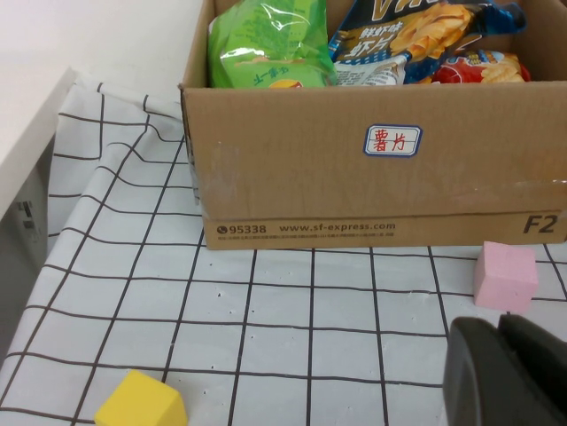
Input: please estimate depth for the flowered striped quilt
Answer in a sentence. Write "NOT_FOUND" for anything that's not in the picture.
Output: NOT_FOUND
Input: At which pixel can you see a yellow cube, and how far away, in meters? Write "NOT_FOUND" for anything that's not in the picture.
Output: (140, 404), 0.307 m
